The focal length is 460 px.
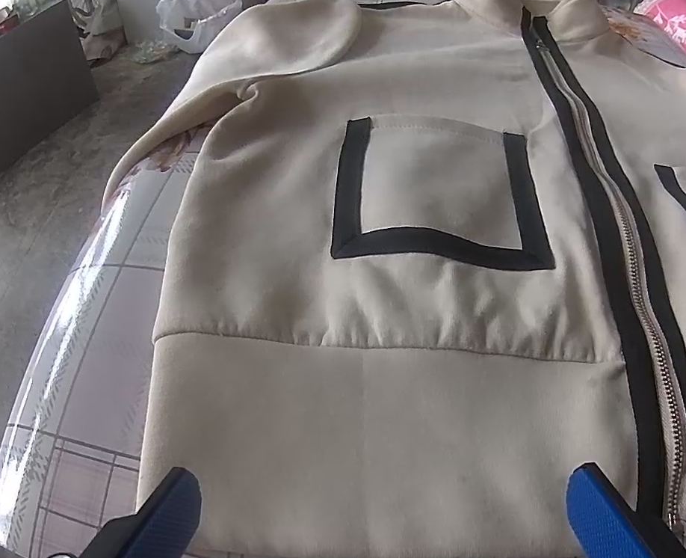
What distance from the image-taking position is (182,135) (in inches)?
12.12

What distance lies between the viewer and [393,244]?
0.747 feet

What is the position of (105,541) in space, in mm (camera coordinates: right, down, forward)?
(-48, 48, 70)

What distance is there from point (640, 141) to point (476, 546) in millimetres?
329

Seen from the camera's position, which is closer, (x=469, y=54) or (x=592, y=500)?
(x=592, y=500)

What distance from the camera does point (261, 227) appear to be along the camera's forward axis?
0.799 feet

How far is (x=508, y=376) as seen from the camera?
0.601 feet

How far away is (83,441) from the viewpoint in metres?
0.176

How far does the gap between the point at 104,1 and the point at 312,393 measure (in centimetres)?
192.5

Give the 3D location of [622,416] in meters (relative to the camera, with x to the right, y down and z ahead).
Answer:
(0.122, 0.057, 0.167)

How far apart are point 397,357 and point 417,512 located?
6.5 cm

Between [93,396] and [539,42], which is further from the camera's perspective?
[539,42]

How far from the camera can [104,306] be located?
22.1cm

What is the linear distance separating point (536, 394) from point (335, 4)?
41.6 centimetres

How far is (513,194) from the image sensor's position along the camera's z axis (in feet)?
0.852

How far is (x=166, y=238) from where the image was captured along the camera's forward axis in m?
0.246

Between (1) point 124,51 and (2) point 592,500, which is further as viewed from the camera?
(1) point 124,51
